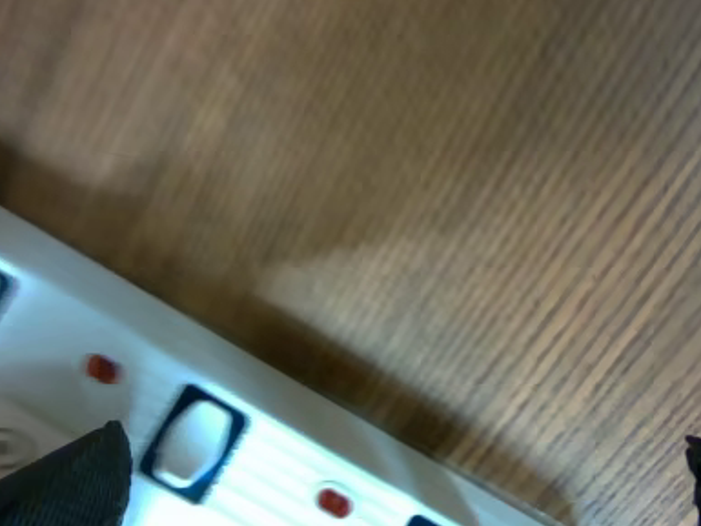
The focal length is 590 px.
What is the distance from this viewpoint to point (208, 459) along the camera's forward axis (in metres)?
0.125

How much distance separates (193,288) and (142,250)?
0.015 meters

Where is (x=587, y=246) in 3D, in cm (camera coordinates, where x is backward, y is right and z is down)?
(-12.1, 5.1, -0.3)

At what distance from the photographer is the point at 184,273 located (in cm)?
14.1

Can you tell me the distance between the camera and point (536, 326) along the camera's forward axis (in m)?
0.128

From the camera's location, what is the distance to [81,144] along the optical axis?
0.138 meters

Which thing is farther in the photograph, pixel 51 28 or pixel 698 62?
pixel 51 28

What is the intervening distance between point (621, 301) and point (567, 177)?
0.098ft

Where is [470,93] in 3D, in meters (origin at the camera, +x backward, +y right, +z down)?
(-0.118, 0.025, -0.035)

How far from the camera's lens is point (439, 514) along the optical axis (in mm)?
124

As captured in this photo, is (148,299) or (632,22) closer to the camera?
(632,22)

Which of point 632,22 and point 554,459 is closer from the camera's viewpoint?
point 632,22

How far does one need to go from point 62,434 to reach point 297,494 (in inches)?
1.83

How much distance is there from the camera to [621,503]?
13.5cm

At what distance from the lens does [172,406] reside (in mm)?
125

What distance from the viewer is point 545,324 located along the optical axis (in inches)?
5.01

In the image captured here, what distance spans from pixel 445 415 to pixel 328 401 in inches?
1.08

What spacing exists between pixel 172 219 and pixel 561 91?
8.9 cm

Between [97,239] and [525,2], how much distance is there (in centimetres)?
10.8

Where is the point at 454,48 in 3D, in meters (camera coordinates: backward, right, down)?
(-0.117, 0.021, -0.043)

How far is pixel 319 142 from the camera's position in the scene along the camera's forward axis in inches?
5.00
